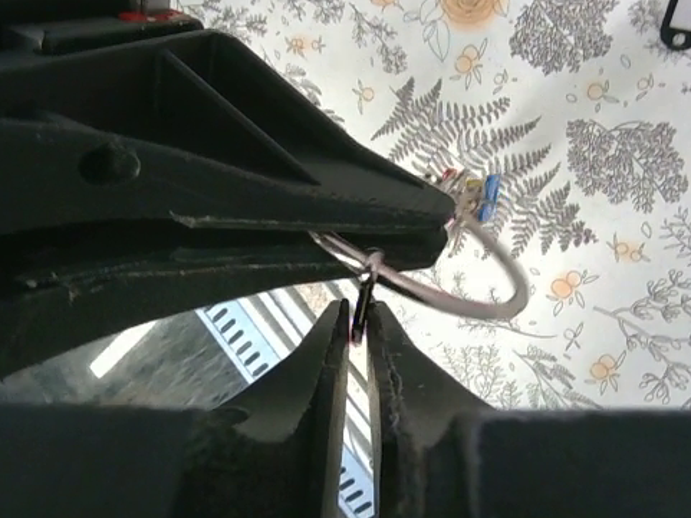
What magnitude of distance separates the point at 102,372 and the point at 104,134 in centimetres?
47.9

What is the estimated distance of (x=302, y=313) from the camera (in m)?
0.432

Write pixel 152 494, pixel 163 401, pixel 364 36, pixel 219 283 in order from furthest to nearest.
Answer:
pixel 163 401 → pixel 364 36 → pixel 219 283 → pixel 152 494

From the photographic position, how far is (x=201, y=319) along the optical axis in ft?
1.538

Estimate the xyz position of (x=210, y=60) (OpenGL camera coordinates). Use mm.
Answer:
(-36, 53, -148)

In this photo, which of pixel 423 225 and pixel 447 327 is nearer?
pixel 423 225

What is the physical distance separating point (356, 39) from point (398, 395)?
33.5 centimetres

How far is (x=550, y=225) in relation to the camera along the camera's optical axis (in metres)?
0.349

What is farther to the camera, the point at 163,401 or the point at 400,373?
the point at 163,401

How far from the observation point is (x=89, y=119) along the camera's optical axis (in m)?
0.118

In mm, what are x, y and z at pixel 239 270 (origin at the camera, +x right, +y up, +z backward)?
(-23, -2, -124)

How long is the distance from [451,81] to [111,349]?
37.5cm

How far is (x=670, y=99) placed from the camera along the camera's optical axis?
310mm

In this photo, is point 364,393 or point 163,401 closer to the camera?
point 364,393

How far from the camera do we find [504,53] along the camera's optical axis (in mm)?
340

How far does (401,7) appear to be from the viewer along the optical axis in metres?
0.358

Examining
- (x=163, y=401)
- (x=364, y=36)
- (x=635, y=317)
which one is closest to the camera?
(x=635, y=317)

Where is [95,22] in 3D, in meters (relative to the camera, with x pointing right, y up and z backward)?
(-0.057, 0.054, -0.126)

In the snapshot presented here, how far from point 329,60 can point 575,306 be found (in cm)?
23.1

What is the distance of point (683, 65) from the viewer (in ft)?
0.999

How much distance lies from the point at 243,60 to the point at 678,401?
1.090 feet

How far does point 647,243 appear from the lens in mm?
330
